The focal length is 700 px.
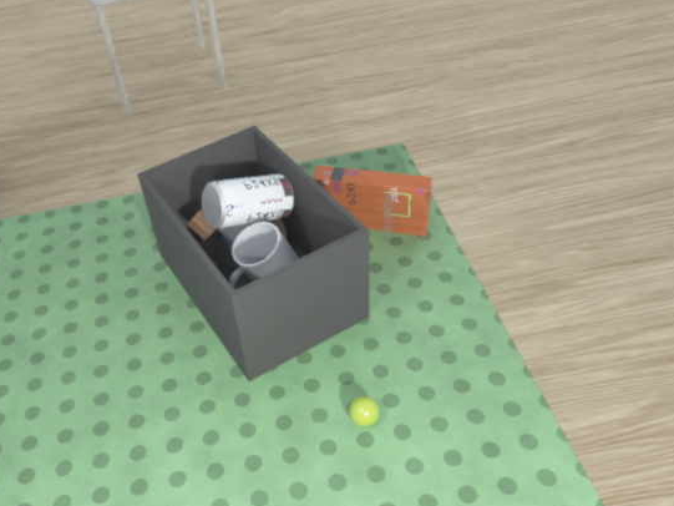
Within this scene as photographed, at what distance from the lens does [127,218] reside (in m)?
1.20

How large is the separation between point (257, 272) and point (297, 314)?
0.08 meters

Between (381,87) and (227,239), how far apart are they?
174.7cm

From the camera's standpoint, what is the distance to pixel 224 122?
8.300 feet

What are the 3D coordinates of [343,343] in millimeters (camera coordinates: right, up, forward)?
(8, -126, 992)

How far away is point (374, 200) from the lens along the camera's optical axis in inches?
43.72

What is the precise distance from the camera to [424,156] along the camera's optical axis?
2.33m

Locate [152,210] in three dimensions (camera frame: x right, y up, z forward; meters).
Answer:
(-0.273, 0.064, 1.025)

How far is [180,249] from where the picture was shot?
3.195ft

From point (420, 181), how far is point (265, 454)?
1.550ft

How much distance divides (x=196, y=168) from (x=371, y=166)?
1.158 feet

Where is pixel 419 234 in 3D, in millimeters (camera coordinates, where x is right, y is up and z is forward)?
(130, 29, 1140)

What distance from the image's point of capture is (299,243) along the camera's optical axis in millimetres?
1117

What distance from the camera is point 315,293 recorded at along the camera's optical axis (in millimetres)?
919

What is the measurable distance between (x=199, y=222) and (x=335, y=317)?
24.3 cm

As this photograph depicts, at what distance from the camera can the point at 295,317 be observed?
92.4 cm

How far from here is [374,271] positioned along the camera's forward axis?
1.09m

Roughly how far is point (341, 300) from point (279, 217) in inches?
6.48
